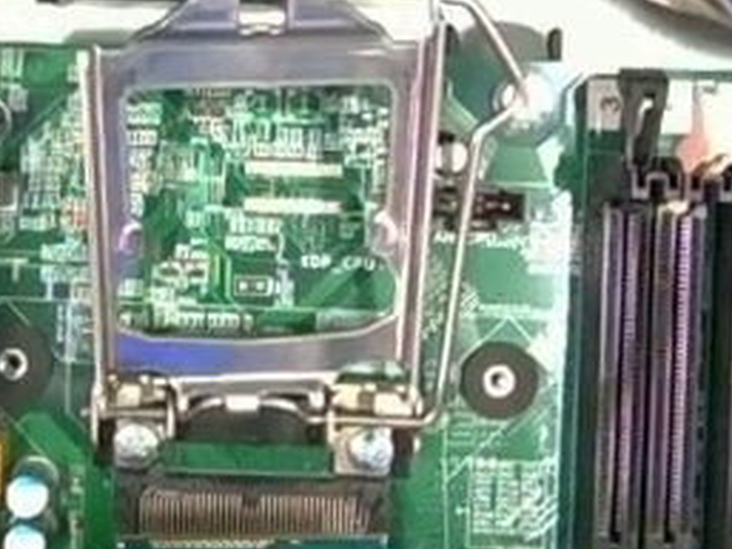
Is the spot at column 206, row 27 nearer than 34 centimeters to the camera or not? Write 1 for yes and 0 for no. 1
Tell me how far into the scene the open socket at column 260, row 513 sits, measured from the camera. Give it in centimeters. Around 15.5 centimeters.
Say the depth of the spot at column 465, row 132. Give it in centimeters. Around 17.7 centimeters.
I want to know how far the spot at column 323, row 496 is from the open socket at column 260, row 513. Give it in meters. Around 0.011 meters.
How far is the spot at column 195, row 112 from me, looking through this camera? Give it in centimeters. Around 17.1 centimeters.
